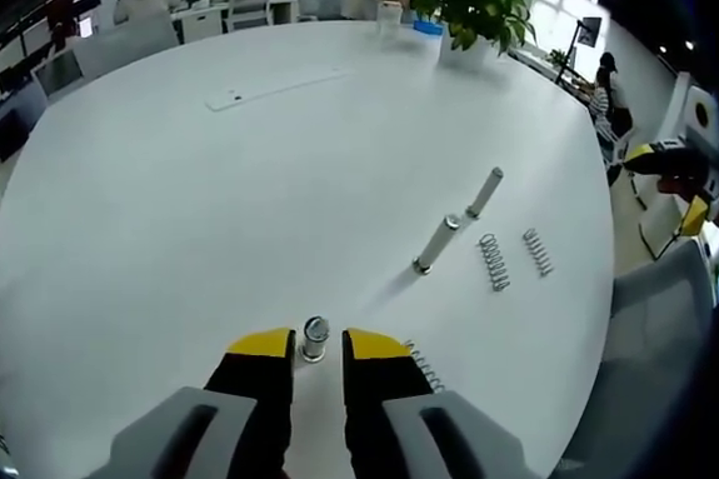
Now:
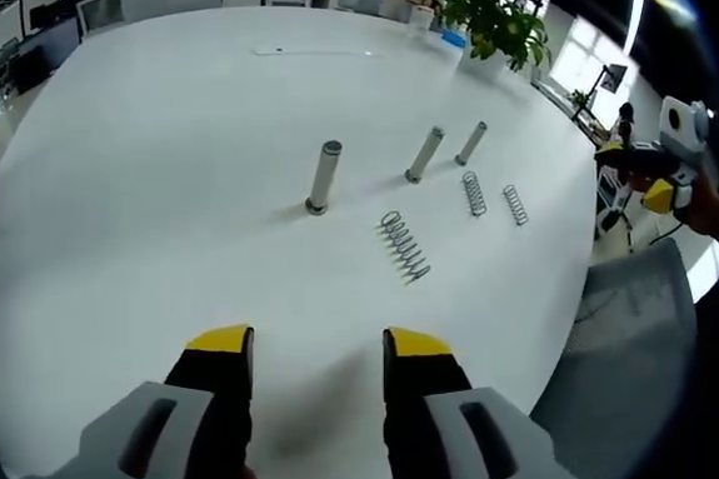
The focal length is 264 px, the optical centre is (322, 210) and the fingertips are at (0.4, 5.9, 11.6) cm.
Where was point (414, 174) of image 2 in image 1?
[424, 264]
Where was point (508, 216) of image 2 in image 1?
[531, 267]
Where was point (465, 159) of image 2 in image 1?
[478, 211]
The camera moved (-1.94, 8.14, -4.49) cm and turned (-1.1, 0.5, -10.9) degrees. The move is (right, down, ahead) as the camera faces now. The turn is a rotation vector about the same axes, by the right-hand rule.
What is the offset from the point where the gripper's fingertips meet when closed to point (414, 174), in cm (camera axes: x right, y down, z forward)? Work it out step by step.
In image 1: (424, 264)
Lens distortion: small
With the camera's turn undone = (424, 264) rotated by (1.1, -0.5, 10.9) degrees = (409, 277)
Shift in y = 277 − 174 = 103 px
Pixels from centre = 277 − 210 = 67 px
Depth = (focal length × move down − pixels from centre × move ahead) ÷ shift = (264 × 8.14 − 67 × (-4.49)) ÷ 103 = (2148.96 − (-300.83)) ÷ 103 = 2449.79 ÷ 103 = 23.8 cm
Right of the camera ≈ 8.7 cm
Down from the camera ≈ -3.4 cm
From the fingertips = (right, down, depth) − fingertips = (8.7, -3.4, 23.8) − (0.4, 5.9, 11.6) = (8.3, -9.3, 12.2) cm
Would the fingertips close on that exact spot? no
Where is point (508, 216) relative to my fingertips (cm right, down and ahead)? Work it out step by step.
In image 1: (531, 267)
Lens distortion: too large to triangulate
Depth ≈ 24.1 cm
Right of the camera ≈ 20.6 cm
Down from the camera ≈ 0.8 cm
From the fingertips = (right, down, depth) − fingertips = (20.6, 0.8, 24.1) − (0.4, 5.9, 11.6) = (20.2, -5.1, 12.5) cm
Would the fingertips close on that exact spot? no
